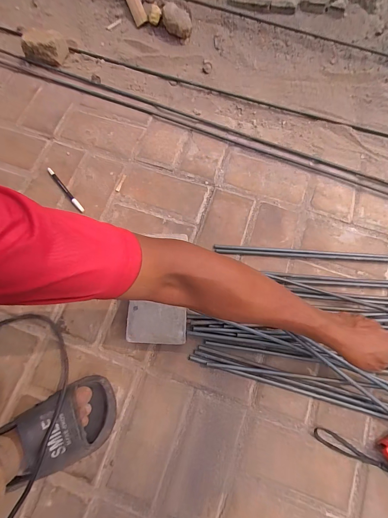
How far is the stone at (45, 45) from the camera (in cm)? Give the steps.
Endpoints: (21, 47), (68, 47)
Actual size ≈ 12.6 cm
Apparent size = 68 − 21 = 47 px
Focal length ≈ 270 px
Distance from the camera = focal length × actual size / apparent size = 270 × 12.6 / 47 = 72.4 cm
